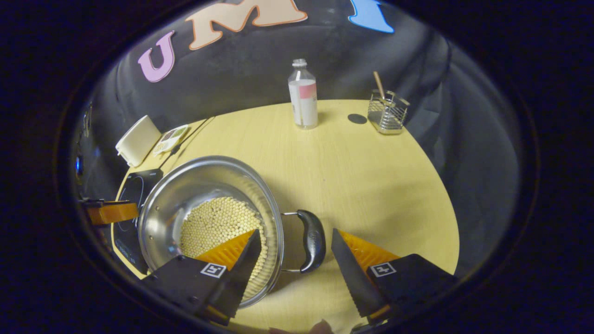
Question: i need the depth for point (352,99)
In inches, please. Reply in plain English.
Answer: The distance between the lens and point (352,99) is 18.1 inches.

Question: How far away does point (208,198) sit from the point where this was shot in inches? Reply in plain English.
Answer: The distance between the lens and point (208,198) is 9.9 inches.

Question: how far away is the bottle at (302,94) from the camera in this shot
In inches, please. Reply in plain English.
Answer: The range from the camera to the bottle at (302,94) is 11.1 inches.

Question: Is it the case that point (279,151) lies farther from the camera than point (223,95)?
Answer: No.

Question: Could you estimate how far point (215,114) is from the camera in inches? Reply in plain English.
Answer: Point (215,114) lies at roughly 19.5 inches from the camera.

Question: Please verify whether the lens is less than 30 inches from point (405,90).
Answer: Yes.

